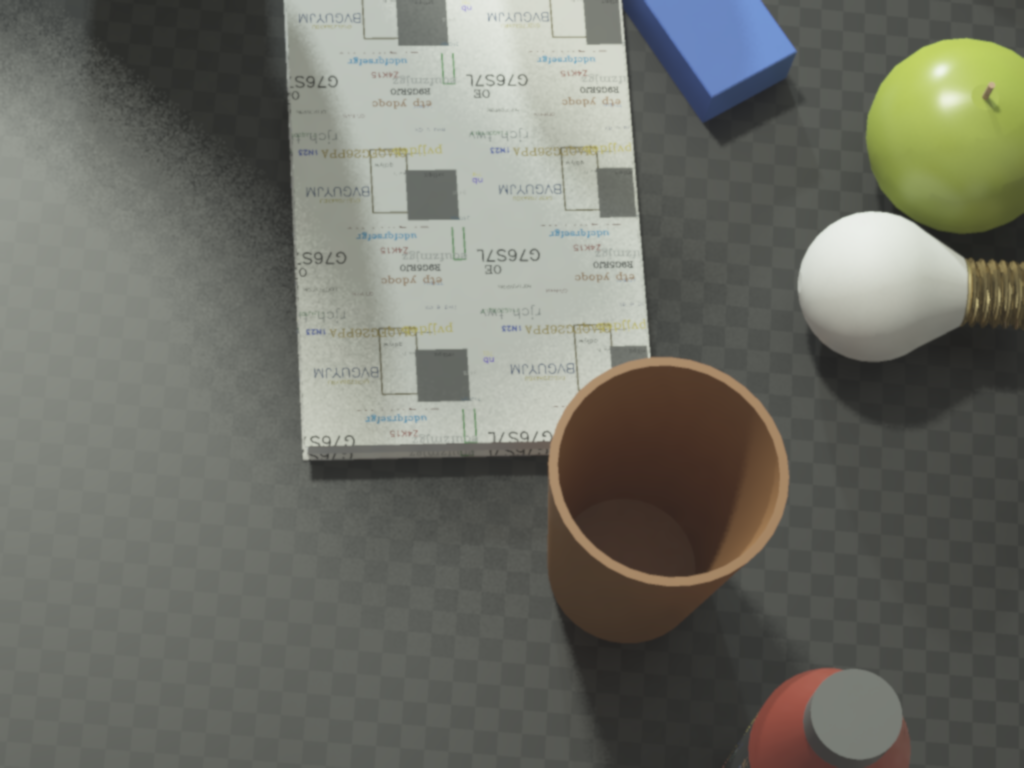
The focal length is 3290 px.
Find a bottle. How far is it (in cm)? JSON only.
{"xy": [827, 725], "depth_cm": 105.7}
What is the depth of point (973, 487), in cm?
122.9
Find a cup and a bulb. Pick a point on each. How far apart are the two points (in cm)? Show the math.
Cup: pixel (658, 494), depth: about 120.0 cm
Bulb: pixel (899, 288), depth: about 119.7 cm
Gap in the image plane: about 11.5 cm
Depth gap = 120.0 - 119.7 = 0.3 cm
Total distance = sqrt(gap in the image plane^2 + depth gap^2) = sqrt(11.5^2 + 0.3^2) = 11.5 cm
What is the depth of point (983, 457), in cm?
123.4
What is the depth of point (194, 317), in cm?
122.0
